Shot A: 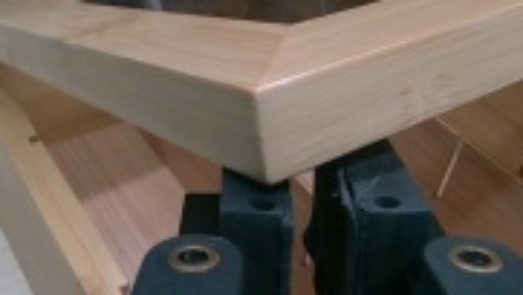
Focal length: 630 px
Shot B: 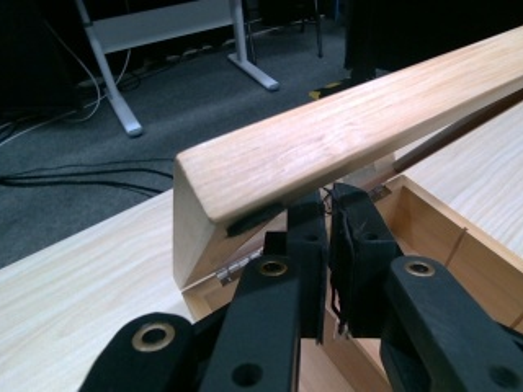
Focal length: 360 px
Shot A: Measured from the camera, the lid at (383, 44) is 0.087 m away.
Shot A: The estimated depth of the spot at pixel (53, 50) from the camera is 0.149 m.
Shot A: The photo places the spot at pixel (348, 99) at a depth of 0.084 m.
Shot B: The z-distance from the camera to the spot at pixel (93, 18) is 1.741 m.
